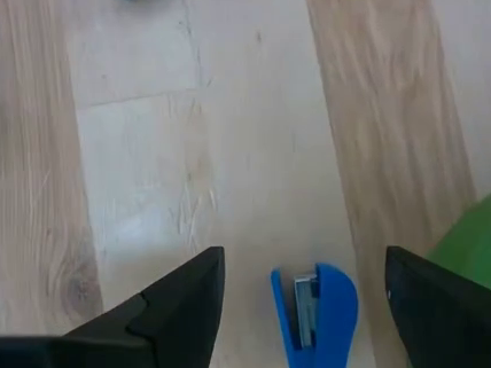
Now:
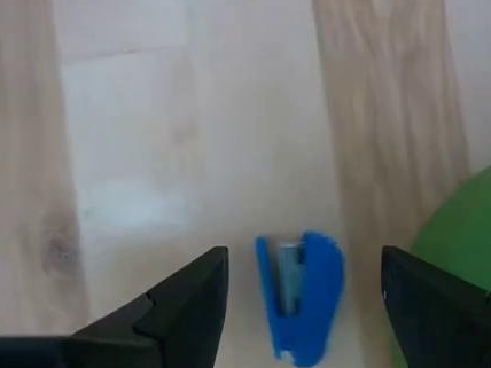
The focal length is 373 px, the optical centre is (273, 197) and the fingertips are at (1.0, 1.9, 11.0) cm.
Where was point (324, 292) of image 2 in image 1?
[340, 324]
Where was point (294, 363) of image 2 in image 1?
out of view
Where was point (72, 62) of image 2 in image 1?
[88, 107]
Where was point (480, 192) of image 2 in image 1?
[486, 216]
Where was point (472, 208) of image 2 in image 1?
[478, 232]
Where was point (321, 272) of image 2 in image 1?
[335, 304]
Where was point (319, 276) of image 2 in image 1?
[333, 309]
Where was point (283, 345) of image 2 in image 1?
out of view
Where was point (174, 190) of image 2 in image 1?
[189, 226]
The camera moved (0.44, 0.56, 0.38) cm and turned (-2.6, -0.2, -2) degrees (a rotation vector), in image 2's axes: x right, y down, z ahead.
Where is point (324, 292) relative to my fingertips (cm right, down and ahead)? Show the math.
Same point in image 1: (340, 324)
Lens distortion: small
Without the rotation = (340, 324) rotated by (2.6, 0.2, 2) degrees = (336, 308)
Disparity in y = 308 - 292 = 16 px
Pixels from centre = 308 - 197 = 111 px
Depth = (focal length * move down - pixels from centre * move ahead) / disparity = (373 * 0.56 - 111 * 0.38) / 16 = (208.88 - 42.18) / 16 = 166.7 / 16 = 10.4 cm
Right of the camera = (x - centre x) * depth / focal length = (324 - 273) * 10.4 / 373 = 1.4 cm
Down from the camera = (y - centre y) * depth / focal length = (292 - 197) * 10.4 / 373 = 2.6 cm
From the fingertips = (right, down, depth) - fingertips = (1.4, 2.6, 10.4) - (1.0, 1.9, 11.0) = (0.4, 0.7, -0.6) cm
Would the fingertips close on that exact spot? yes
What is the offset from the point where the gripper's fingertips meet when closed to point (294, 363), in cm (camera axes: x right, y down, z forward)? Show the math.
Same point in image 1: out of view, so can't triangulate
Depth by eye: about 11.3 cm
Right of the camera = (x - centre x) * depth / focal length = (294 - 273) * 11.3 / 373 = 0.6 cm
Down from the camera = (y - centre y) * depth / focal length = (363 - 197) * 11.3 / 373 = 5.0 cm
From the fingertips = (right, down, depth) - fingertips = (0.6, 5.0, 11.3) - (1.0, 1.9, 11.0) = (-0.4, 3.1, 0.3) cm
Would the fingertips close on that exact spot? no
